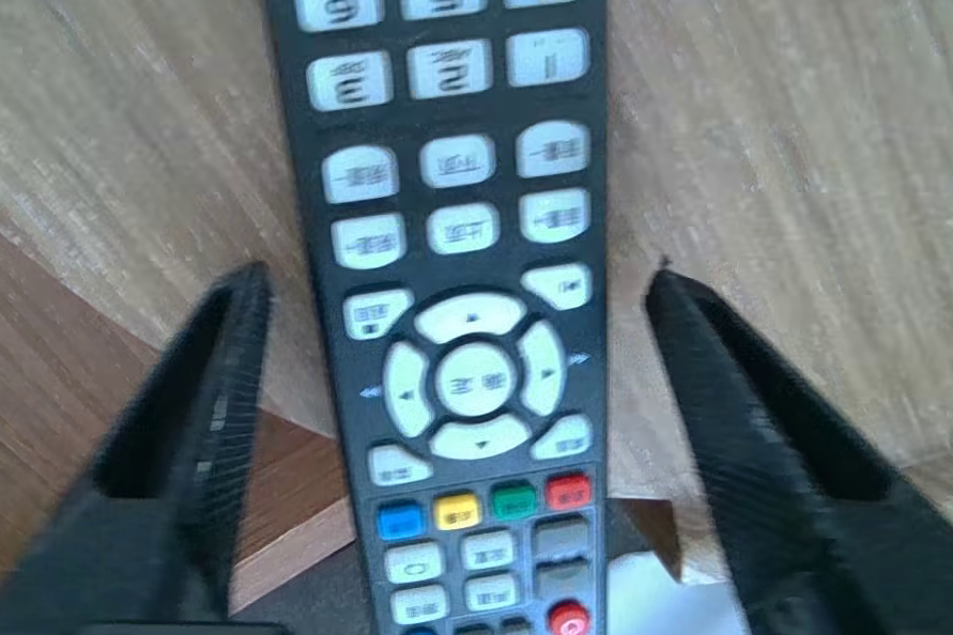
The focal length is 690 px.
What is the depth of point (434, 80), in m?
0.099
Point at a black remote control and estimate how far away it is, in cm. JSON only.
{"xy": [439, 13], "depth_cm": 9.6}
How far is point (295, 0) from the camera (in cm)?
9.5
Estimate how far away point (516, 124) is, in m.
0.102
